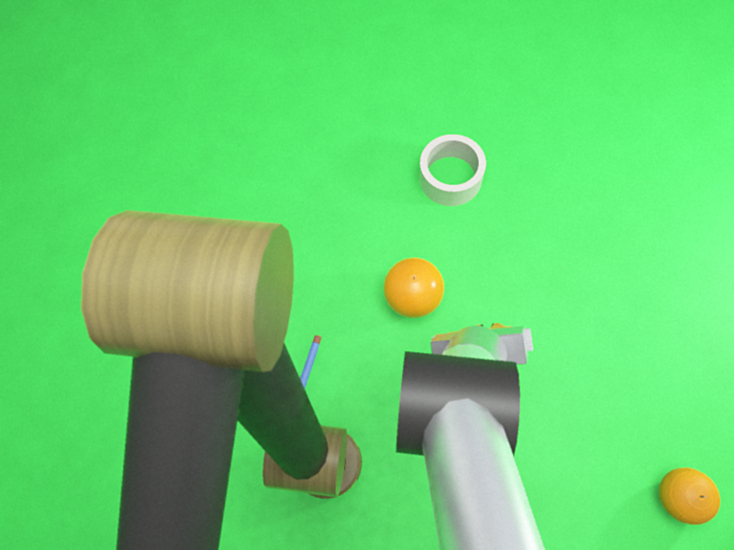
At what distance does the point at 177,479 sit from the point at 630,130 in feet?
2.86

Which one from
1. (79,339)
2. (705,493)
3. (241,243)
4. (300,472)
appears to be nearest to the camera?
(241,243)

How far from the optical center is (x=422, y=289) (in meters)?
0.76

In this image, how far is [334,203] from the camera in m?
0.89

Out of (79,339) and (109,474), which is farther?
(79,339)

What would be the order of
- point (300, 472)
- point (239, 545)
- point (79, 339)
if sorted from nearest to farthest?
1. point (300, 472)
2. point (239, 545)
3. point (79, 339)

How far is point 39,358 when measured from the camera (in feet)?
2.74

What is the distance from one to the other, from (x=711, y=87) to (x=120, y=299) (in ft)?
3.26

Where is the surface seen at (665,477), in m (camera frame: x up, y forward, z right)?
(-0.247, 0.703, 0.365)

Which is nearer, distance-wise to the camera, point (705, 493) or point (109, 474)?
point (705, 493)

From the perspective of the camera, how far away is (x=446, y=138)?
862 mm

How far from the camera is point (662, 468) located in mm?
735

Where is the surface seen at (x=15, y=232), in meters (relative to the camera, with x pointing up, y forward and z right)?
(0.067, 0.909, -0.556)

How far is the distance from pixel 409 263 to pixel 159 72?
580 mm

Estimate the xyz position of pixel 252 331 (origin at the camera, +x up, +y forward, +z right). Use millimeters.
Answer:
(-23, 229, -46)

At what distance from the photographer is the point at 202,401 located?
0.26 metres

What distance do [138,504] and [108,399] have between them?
1.979ft

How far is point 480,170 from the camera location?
84.1 cm

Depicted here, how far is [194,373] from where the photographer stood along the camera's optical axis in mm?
249

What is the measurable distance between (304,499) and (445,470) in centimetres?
44.4

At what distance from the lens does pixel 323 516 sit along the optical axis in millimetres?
741

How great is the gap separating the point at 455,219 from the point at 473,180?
6.7cm

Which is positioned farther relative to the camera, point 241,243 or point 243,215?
point 243,215
